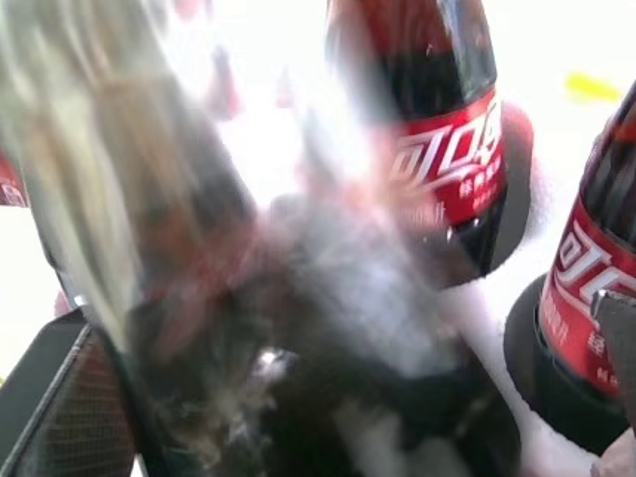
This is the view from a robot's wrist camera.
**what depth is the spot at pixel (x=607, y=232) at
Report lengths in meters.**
0.119

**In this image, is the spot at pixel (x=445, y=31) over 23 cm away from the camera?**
No.

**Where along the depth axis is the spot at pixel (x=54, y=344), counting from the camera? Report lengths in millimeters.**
71

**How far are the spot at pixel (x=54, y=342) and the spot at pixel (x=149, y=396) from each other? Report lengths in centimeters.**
1.4

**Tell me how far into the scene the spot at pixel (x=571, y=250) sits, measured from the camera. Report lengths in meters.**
0.131

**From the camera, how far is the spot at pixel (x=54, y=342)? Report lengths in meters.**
0.072

